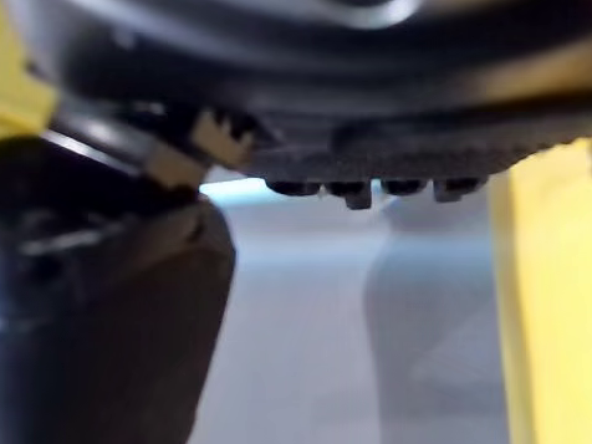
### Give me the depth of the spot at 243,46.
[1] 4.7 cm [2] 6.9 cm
1

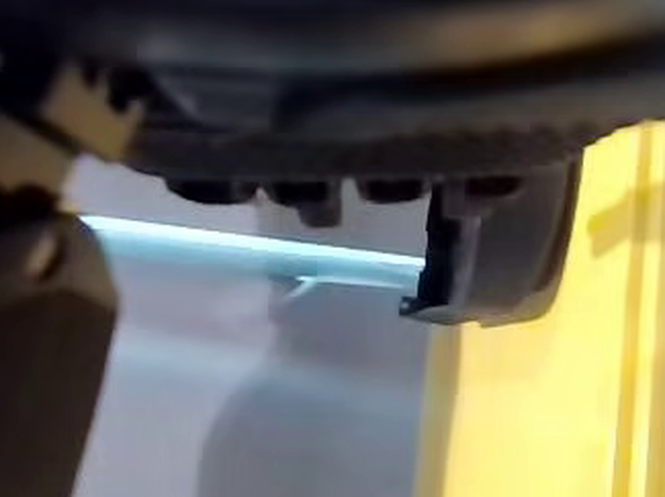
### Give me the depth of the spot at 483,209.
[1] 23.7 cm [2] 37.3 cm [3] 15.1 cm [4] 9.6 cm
4

